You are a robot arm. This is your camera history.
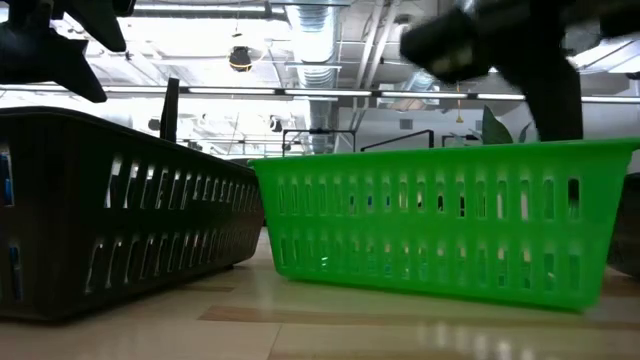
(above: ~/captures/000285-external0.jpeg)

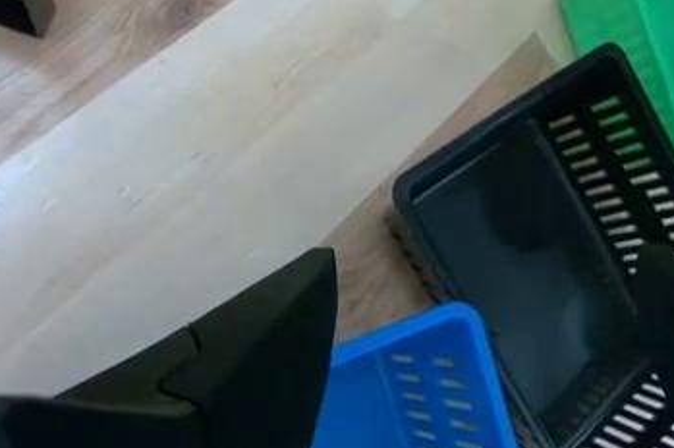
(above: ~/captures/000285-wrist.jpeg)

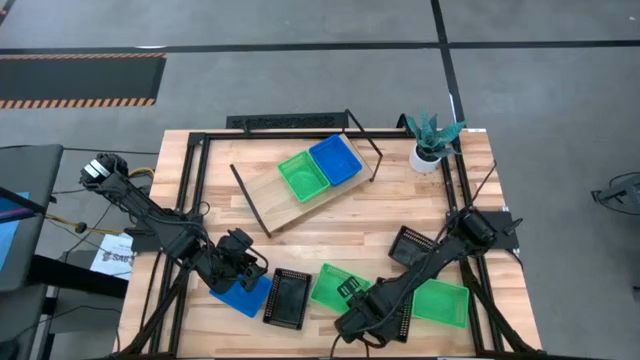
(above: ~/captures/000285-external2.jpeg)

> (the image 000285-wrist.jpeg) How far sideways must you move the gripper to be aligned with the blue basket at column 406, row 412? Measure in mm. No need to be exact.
Left 19 millimetres.
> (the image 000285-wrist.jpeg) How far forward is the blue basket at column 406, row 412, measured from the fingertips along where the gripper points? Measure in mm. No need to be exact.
About 86 millimetres.
